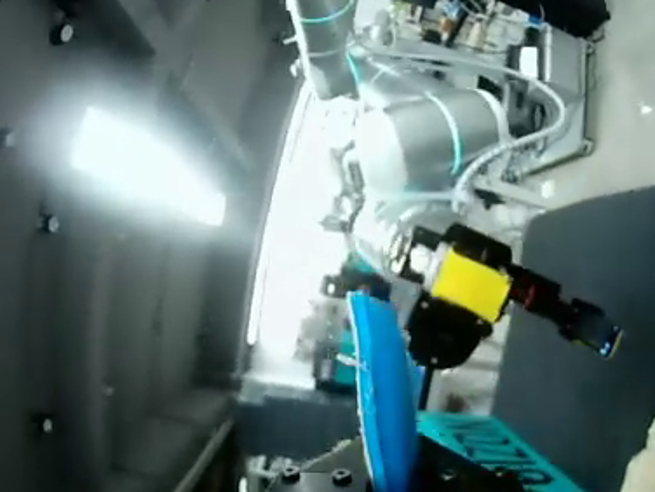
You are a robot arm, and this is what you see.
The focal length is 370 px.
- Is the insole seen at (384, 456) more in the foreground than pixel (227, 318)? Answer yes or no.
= Yes.
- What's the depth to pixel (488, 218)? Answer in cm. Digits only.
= 281.3
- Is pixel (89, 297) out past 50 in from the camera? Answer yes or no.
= Yes.
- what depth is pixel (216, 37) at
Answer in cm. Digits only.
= 362.1
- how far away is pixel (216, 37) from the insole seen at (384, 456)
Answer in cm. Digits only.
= 452.3
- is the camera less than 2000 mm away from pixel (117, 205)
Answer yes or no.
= No.
